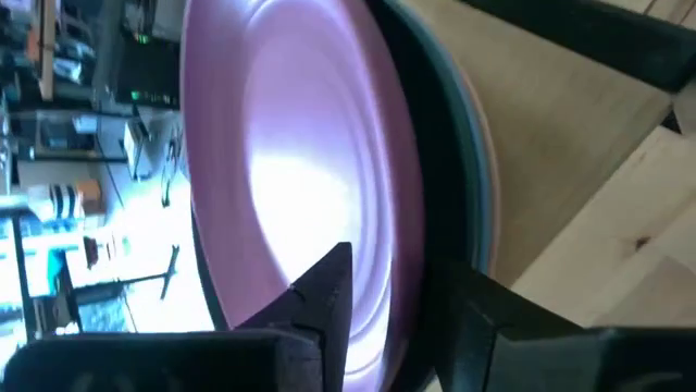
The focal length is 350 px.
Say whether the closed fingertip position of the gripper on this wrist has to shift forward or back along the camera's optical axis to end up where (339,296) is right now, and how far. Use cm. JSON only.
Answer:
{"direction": "back", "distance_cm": 3.6}

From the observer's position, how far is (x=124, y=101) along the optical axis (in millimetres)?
2512

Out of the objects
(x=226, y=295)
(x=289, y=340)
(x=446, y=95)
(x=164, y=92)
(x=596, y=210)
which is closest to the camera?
(x=289, y=340)

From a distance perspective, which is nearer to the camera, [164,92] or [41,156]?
[164,92]

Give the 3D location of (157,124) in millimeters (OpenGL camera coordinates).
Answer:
(-1821, 662, -3228)

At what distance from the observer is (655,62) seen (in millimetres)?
80

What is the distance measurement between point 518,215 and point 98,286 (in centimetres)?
393.5

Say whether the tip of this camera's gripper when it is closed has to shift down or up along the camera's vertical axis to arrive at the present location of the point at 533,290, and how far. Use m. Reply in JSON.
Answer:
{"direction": "down", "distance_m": 0.054}

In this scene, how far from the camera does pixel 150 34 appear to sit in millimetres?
2549

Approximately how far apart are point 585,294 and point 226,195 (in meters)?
0.256

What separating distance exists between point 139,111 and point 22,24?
3.546 feet

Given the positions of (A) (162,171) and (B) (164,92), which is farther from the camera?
(A) (162,171)

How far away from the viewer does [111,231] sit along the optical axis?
391.6 cm

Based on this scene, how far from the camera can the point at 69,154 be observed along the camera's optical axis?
10.922 ft

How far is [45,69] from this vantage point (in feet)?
7.508

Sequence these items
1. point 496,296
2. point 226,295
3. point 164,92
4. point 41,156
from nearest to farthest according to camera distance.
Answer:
point 496,296 → point 226,295 → point 164,92 → point 41,156

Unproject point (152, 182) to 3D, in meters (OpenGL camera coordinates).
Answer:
(-1.926, 0.136, -3.342)

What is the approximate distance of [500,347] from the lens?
2.34 inches

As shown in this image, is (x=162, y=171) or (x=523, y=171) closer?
(x=523, y=171)

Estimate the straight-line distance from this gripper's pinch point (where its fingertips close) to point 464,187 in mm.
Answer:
31

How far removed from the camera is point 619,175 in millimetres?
232

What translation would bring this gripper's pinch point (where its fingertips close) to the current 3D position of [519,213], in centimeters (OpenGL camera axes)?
(5.2, 1.2, -2.5)

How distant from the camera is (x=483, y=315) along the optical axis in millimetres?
65

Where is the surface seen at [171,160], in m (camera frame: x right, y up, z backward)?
(-1.593, 0.312, -3.046)

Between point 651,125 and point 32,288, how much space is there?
148.52 inches

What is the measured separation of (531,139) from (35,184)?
437.6 cm

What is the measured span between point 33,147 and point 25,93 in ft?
1.657
